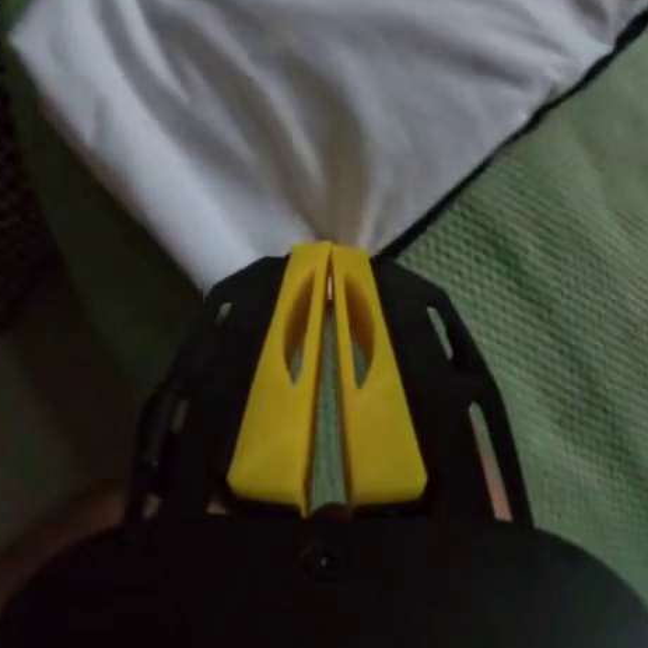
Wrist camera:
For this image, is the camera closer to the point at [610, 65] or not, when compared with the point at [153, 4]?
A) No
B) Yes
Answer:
A
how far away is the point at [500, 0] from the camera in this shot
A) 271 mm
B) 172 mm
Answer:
B
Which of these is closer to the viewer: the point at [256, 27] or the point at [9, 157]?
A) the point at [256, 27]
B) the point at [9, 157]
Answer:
A
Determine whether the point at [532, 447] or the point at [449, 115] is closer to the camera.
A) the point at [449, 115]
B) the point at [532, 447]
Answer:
A
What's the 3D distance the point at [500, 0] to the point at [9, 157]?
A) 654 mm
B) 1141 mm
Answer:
A
